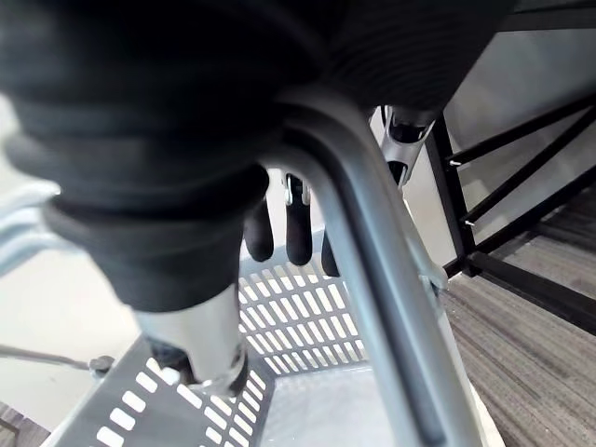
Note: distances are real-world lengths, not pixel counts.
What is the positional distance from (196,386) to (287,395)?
0.329 meters

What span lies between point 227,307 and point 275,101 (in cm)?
5.4

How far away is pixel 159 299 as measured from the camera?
0.066m

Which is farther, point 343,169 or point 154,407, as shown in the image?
point 154,407

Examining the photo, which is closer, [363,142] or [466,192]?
[363,142]

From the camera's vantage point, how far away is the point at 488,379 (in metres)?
0.548

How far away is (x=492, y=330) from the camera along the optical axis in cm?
62.3

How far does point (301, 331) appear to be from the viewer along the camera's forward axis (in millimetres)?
364

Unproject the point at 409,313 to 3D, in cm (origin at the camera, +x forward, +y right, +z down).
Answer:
(6.1, 2.5, 1.7)

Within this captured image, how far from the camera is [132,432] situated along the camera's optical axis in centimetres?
23.0

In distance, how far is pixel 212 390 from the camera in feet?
0.293

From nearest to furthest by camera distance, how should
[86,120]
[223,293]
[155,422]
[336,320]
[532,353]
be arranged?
1. [86,120]
2. [223,293]
3. [155,422]
4. [336,320]
5. [532,353]

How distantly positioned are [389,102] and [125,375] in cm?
28.1

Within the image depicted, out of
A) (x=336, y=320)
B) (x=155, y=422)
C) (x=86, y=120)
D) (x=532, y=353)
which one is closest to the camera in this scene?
(x=86, y=120)

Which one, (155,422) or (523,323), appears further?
(523,323)

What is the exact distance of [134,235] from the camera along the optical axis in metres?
0.056

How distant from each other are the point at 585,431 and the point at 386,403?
2.053 feet

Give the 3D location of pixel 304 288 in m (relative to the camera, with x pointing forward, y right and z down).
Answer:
(0.341, 0.015, 0.066)

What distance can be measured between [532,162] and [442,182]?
0.775ft

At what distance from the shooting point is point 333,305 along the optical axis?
34.8 cm

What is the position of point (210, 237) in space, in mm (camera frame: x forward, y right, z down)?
(61, -18, 1)

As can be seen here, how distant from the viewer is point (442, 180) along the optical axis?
62.4 centimetres

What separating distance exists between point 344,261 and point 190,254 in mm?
34
